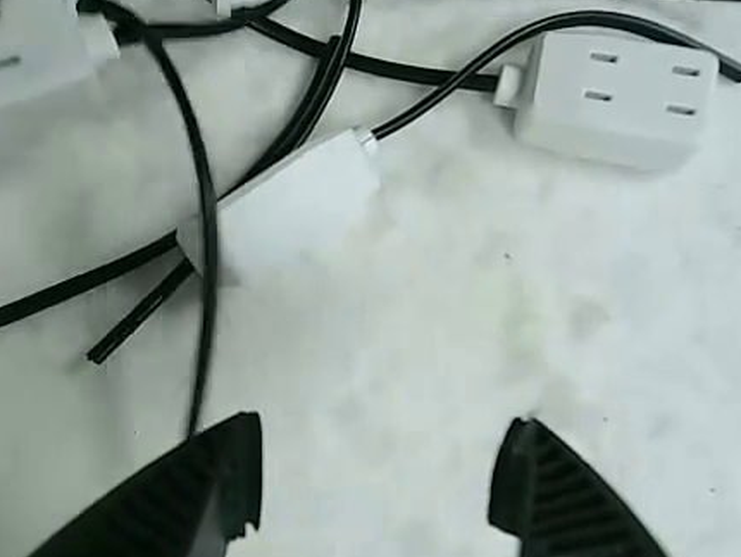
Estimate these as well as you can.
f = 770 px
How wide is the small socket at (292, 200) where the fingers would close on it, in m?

0.024 metres

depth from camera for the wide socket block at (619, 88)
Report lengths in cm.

20.7 centimetres

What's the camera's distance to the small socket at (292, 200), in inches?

7.5 inches

